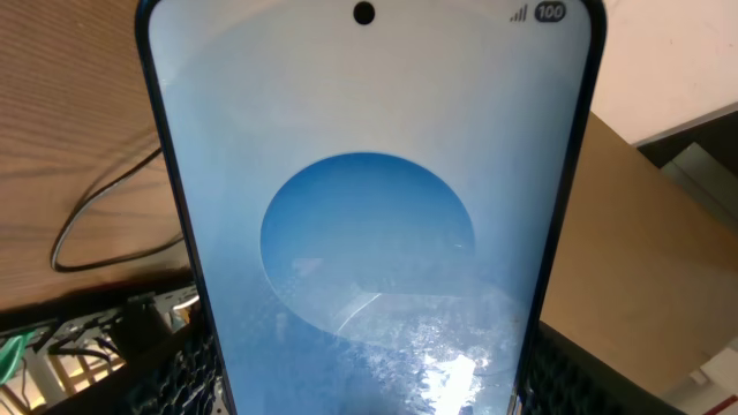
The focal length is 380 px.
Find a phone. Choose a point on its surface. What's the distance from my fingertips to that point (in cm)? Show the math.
Where the fingertips would meet: at (367, 341), depth ≈ 9.5 cm
Phone: at (373, 121), depth ≈ 6.8 cm
Ahead = object depth − fingertip depth = 6.8 − 9.5 = -2.7 cm
Right of the fingertips ≈ 0.1 cm
Down from the fingertips ≈ -4.9 cm
Straight-line distance = √(ahead² + right² + down²) = √((-2.7)² + 0.1² + (-4.9)²) = 5.6 cm
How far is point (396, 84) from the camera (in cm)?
6.5
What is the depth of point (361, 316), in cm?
8.5
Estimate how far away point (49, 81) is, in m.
0.231
